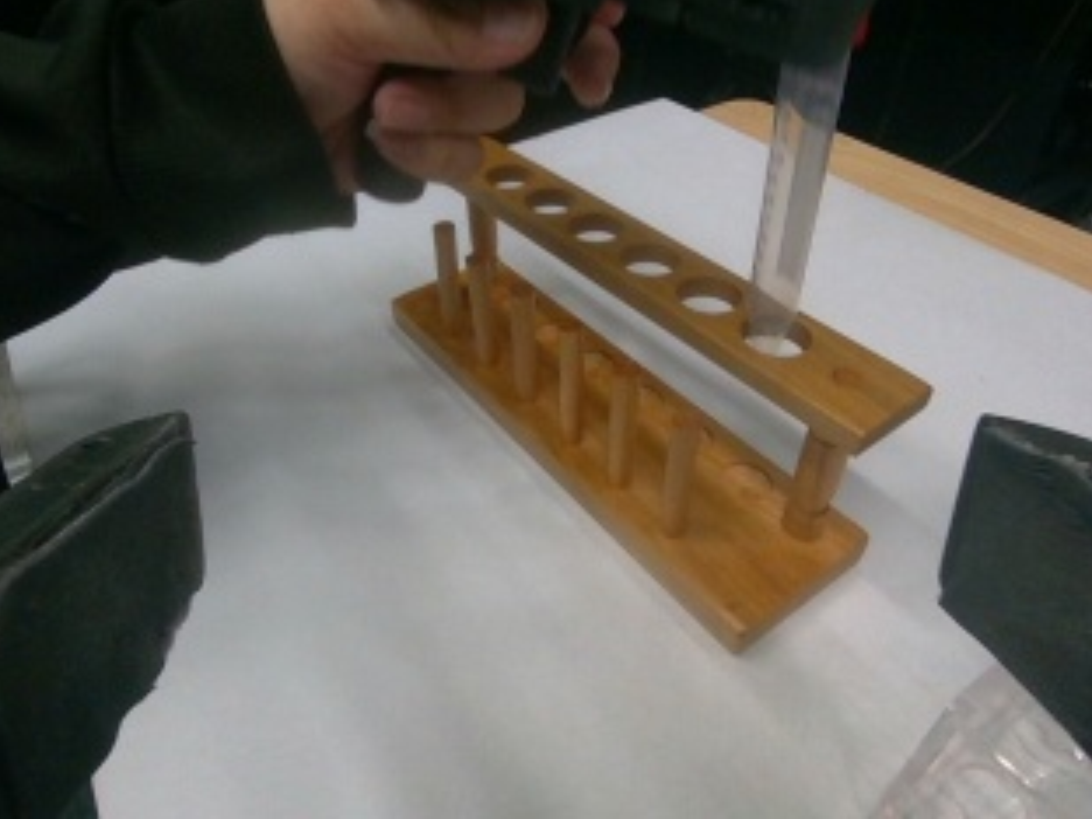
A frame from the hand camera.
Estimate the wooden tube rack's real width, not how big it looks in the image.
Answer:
Probably around 0.102 metres.
